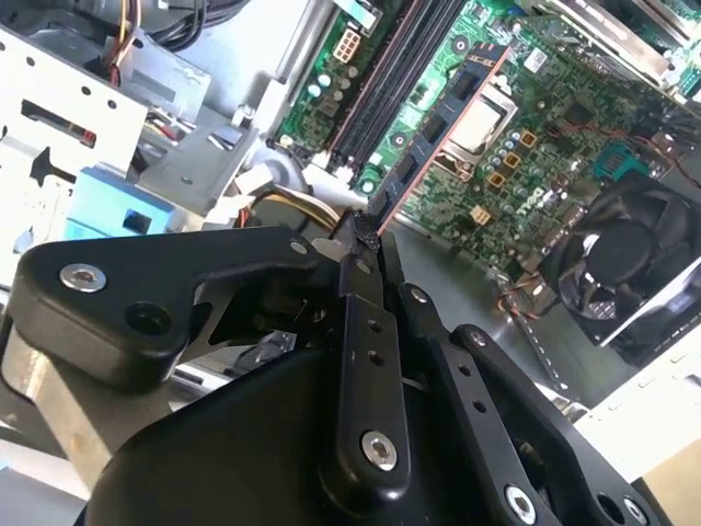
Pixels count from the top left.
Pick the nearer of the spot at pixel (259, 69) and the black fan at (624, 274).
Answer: That would be the black fan at (624, 274).
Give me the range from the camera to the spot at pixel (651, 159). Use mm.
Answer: It's roughly 307 mm from the lens.
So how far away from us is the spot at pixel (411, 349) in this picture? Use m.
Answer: Approximately 0.104 m.
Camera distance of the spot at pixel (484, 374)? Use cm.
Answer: I'd say 10.5 cm.
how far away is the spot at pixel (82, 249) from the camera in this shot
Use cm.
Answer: About 7.5 cm from the camera.
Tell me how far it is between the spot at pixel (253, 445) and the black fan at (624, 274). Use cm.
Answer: roughly 26.7 cm
